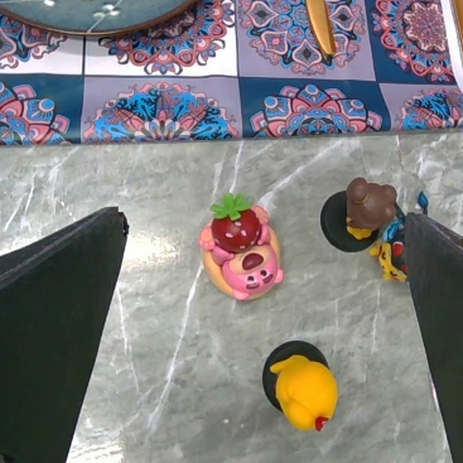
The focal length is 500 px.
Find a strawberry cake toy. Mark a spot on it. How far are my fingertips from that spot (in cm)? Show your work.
Where the fingertips would meet: pixel (263, 222), depth ≈ 14.9 cm
Strawberry cake toy: pixel (239, 242), depth ≈ 30.7 cm
Ahead = object depth − fingertip depth = 30.7 − 14.9 = 15.8 cm
Right of the fingertips ≈ -2.2 cm
Down from the fingertips ≈ 3.2 cm
Total distance = √(ahead² + right² + down²) = √(15.8² + (-2.2)² + 3.2²) = 16.3 cm
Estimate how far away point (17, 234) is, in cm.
32.8
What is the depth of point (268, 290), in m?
0.35
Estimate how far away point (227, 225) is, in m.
0.31
